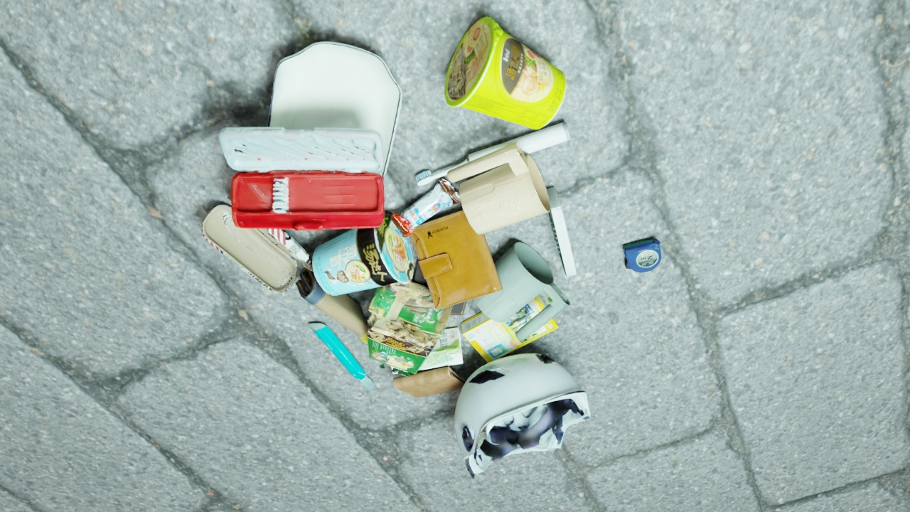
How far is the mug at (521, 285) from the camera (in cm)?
99.9
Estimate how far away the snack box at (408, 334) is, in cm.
100.9
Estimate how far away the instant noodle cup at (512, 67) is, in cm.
80.5
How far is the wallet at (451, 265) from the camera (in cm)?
96.7
